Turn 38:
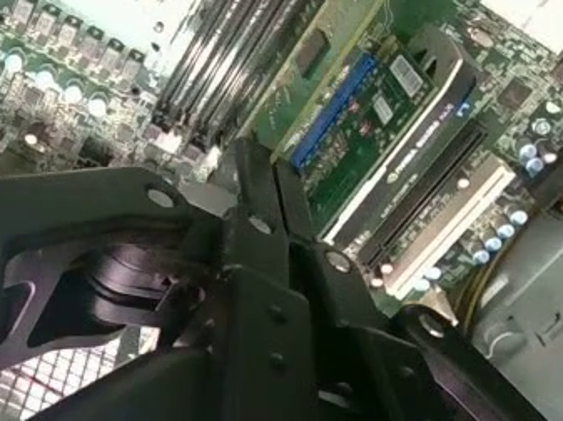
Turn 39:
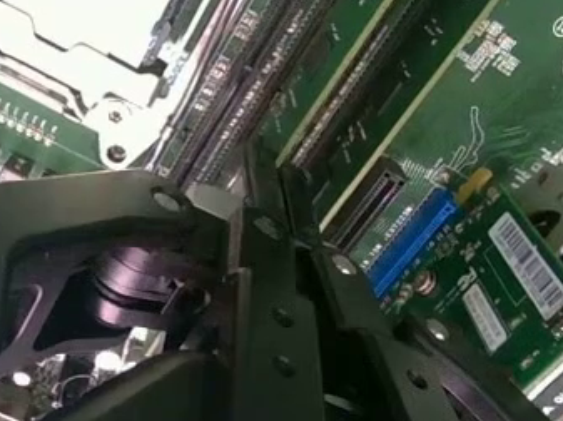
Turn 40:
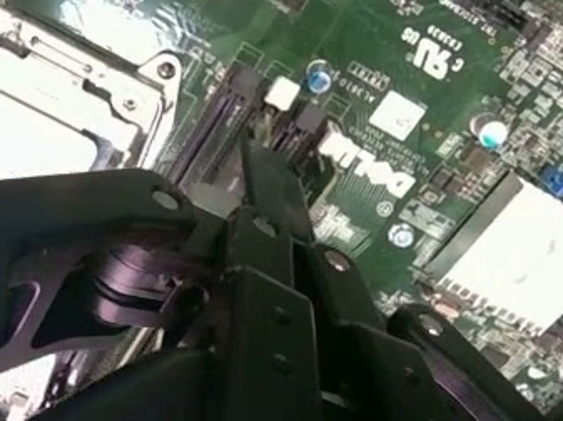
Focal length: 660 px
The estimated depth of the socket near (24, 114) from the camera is 187 mm.
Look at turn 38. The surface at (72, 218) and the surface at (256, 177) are 61 mm apart.
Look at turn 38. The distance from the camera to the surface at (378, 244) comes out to 341 mm.
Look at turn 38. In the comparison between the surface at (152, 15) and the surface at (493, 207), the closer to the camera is the surface at (152, 15).
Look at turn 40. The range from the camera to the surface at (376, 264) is 229 mm.
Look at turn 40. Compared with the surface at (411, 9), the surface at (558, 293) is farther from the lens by 38 mm.
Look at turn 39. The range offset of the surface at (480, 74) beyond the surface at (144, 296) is 63 mm.
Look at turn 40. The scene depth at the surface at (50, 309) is 103 mm.
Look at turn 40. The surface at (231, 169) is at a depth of 205 mm.
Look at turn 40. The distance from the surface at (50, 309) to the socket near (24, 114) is 102 mm.
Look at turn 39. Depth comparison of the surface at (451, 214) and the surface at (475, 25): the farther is the surface at (451, 214).
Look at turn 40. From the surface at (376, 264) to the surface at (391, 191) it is 28 mm.
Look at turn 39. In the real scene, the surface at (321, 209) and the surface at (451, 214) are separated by 39 mm, point to point.
